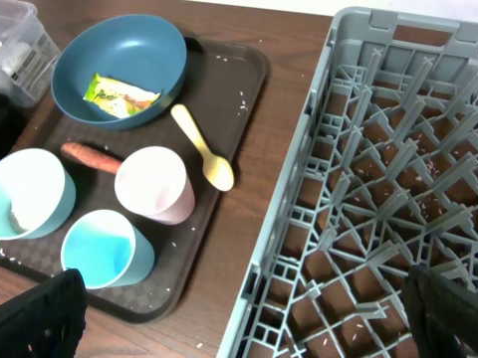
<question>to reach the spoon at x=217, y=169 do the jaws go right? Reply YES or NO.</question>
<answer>NO</answer>
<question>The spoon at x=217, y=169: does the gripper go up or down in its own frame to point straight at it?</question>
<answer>down</answer>
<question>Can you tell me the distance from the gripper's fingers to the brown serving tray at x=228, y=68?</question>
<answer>17.6 in</answer>
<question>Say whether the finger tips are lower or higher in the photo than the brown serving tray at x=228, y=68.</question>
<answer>lower</answer>
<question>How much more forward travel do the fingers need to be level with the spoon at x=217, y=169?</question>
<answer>11.8 in</answer>
